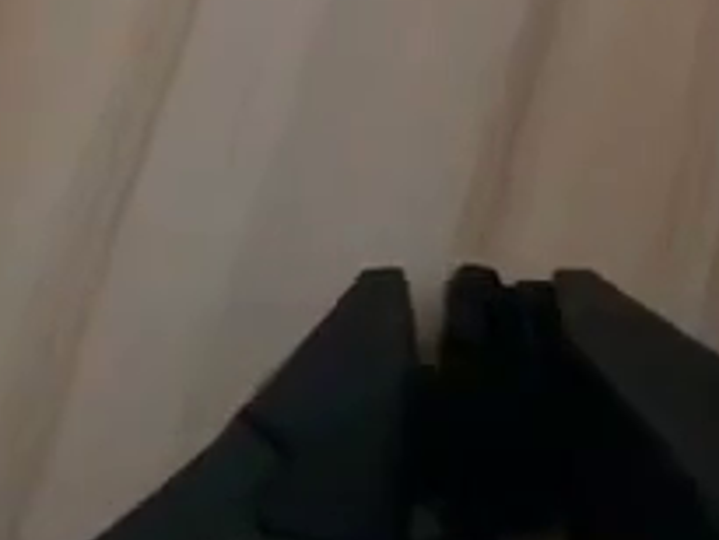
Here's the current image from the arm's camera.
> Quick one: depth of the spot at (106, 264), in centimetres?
9.9
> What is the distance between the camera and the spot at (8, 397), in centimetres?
9.7
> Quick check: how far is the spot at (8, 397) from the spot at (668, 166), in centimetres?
6.0
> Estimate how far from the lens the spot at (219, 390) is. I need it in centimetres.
9.7
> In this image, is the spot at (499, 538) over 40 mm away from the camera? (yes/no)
yes
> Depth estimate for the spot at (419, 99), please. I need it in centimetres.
10.1
